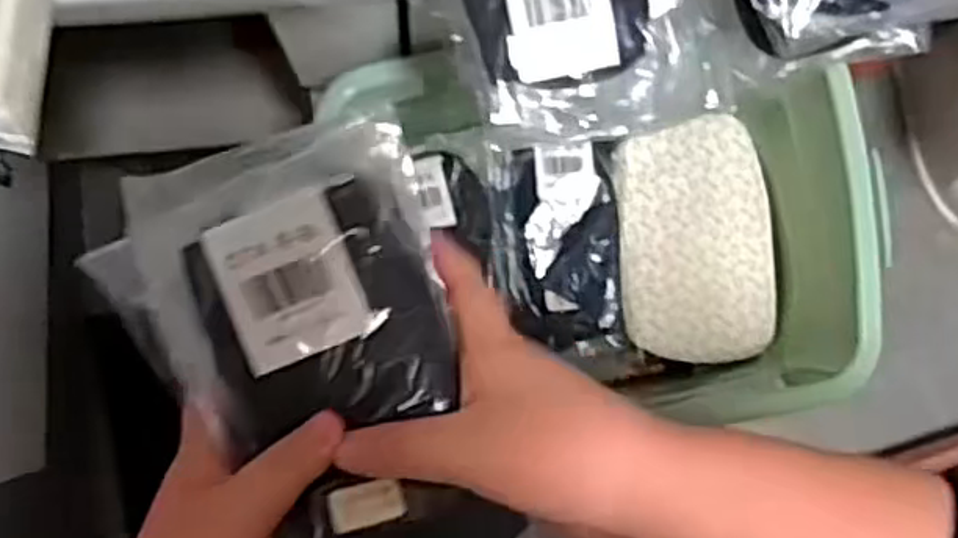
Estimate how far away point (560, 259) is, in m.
0.728
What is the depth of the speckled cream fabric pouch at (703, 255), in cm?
73.5
